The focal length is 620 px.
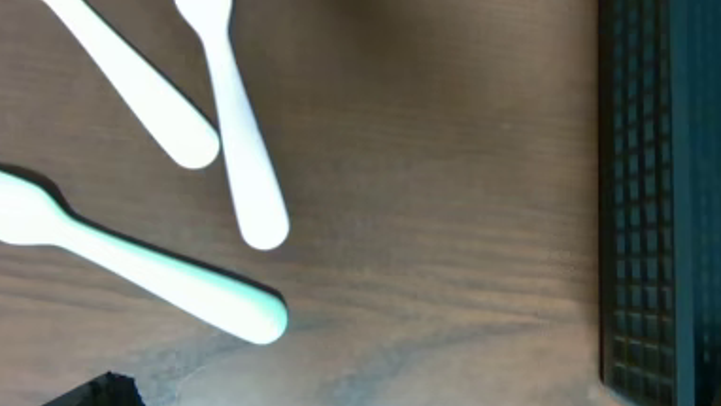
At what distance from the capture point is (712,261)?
1.003 feet

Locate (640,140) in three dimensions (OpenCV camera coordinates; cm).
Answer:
(12.6, -2.8, 26.4)

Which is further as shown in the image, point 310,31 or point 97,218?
point 310,31

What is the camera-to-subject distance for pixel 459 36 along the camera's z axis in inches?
12.17

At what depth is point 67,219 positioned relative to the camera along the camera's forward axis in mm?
275

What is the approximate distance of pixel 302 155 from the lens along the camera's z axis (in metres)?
0.293

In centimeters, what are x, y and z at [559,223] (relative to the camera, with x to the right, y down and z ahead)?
(10.1, 1.0, 30.2)

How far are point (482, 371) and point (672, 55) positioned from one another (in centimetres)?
16.5

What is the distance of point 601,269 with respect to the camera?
299 mm

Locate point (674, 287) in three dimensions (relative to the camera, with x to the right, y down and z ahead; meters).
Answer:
(0.121, 0.033, 0.225)

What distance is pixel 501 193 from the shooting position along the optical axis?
0.301 meters

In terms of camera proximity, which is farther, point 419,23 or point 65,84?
point 419,23

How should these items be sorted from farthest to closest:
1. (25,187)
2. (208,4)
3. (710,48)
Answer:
(710,48), (208,4), (25,187)

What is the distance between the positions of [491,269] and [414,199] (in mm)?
51

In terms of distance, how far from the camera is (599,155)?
0.308 metres

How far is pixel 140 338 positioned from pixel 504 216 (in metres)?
0.176

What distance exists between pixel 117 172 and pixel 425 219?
0.141m

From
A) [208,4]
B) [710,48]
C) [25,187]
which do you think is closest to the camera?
[25,187]

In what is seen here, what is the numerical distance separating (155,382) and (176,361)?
0.012m

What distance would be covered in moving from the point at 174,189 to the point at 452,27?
15.6 cm

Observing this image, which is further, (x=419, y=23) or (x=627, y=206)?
(x=419, y=23)

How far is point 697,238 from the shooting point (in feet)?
1.005

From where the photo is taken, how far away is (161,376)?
275mm
